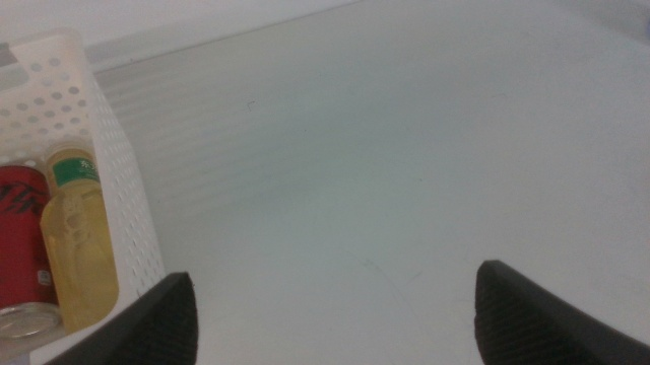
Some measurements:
Operator: How far is the yellow tea bottle from my fingertips?
Robot: 11.5 in
Operator: From the wrist camera view, how far is the red cola can from the fingertips?
Robot: 12.5 in
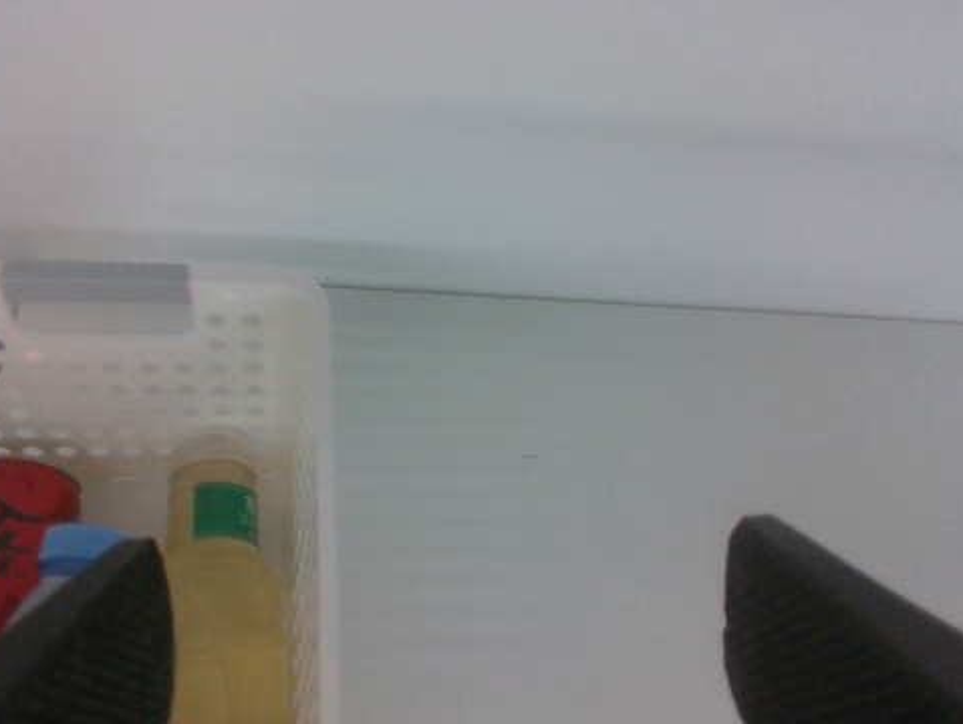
Operator: How far is the yellow tea bottle seen at (228, 612) from my fingertips?
Robot: 10.4 in
